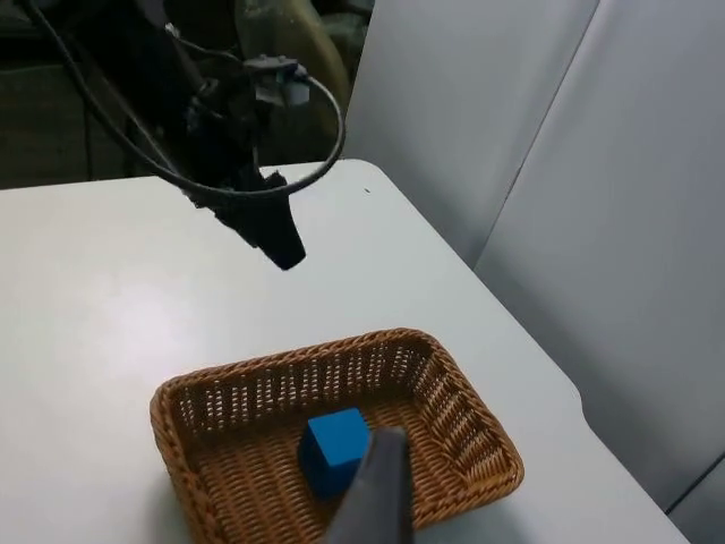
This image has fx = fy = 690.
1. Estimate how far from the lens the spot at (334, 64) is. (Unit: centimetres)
The z-distance from the camera to the spot at (334, 64) is 184.6 centimetres.
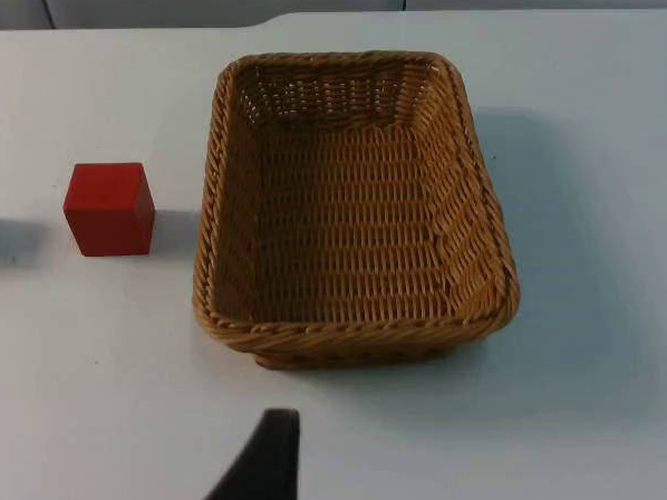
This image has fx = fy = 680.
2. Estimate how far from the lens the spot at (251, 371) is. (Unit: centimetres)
The z-distance from the camera to the spot at (251, 371) is 44.7 centimetres.
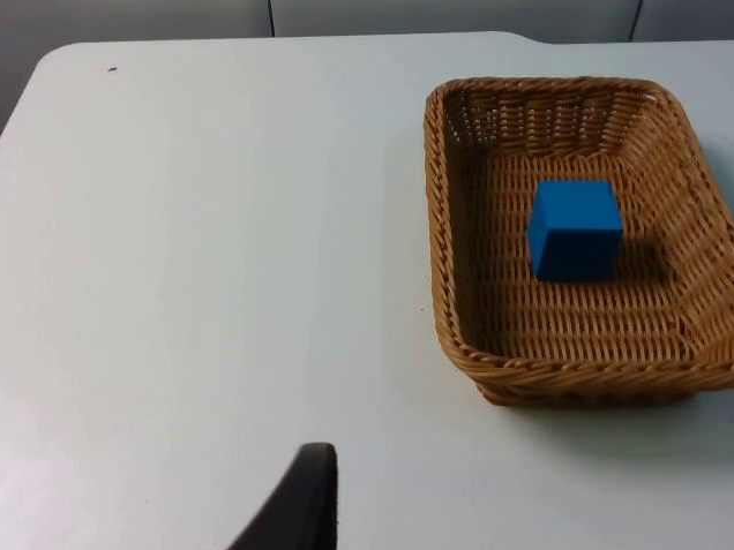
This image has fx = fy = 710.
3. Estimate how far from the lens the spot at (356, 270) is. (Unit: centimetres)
The z-distance from the camera to the spot at (356, 270) is 53.3 centimetres.
